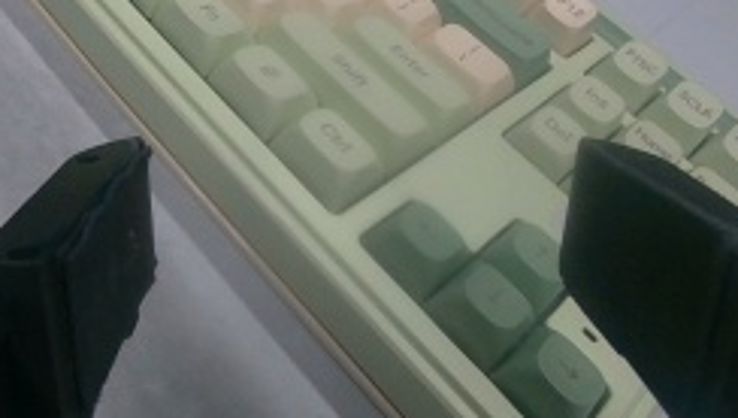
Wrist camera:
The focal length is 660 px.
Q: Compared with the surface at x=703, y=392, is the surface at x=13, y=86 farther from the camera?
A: yes
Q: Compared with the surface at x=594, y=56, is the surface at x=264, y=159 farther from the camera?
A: no
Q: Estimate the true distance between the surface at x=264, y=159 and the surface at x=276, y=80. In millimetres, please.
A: 20 millimeters
